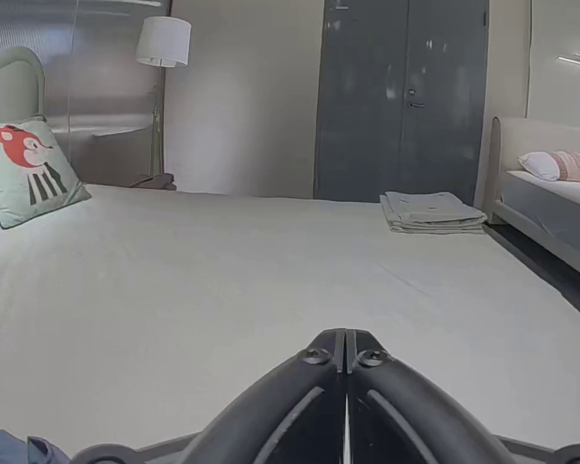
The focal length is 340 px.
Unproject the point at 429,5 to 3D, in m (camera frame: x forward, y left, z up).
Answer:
(2.251, -1.108, 1.882)

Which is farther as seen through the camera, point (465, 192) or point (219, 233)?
point (465, 192)

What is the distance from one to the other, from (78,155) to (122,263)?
1.55 m

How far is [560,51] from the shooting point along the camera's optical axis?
2131mm

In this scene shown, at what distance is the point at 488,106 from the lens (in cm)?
245.4

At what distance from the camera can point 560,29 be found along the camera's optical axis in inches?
80.99

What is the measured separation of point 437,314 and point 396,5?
2.72m

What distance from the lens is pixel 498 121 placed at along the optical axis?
2.36m

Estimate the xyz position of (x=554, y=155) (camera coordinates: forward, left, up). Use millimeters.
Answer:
(2072, -2049, 547)

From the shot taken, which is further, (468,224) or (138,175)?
(138,175)

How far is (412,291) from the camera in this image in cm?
63.5

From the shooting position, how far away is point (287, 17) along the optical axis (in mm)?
2458

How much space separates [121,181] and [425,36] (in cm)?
265.8

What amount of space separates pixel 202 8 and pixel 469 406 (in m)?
3.19

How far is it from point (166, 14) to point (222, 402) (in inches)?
124.10

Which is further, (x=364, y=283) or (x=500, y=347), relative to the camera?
(x=364, y=283)

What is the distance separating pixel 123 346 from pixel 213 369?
0.15 meters

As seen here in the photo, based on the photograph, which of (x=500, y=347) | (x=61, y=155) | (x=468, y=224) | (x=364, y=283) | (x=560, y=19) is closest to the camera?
(x=500, y=347)

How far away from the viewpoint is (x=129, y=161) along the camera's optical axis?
2411mm

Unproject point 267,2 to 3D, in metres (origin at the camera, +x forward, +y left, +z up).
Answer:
(2.432, 0.261, 1.883)

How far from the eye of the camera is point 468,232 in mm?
937

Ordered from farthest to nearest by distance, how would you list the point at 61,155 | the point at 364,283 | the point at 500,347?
1. the point at 61,155
2. the point at 364,283
3. the point at 500,347

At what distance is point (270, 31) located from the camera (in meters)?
2.51
